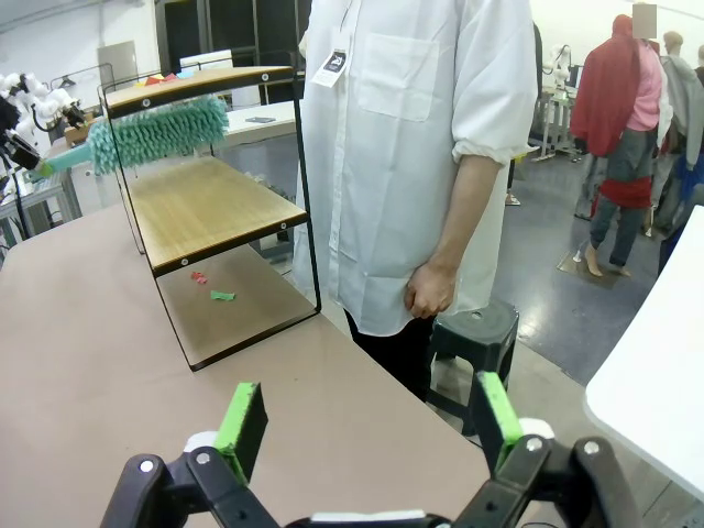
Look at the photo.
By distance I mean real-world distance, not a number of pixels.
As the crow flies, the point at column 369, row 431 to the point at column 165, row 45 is 7.22 m.
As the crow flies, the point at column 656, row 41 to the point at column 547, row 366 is 1.86 m.
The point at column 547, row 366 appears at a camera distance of 1.48 m.
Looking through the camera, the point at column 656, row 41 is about 1.41 m away.
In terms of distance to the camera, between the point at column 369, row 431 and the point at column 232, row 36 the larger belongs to the point at column 232, row 36.
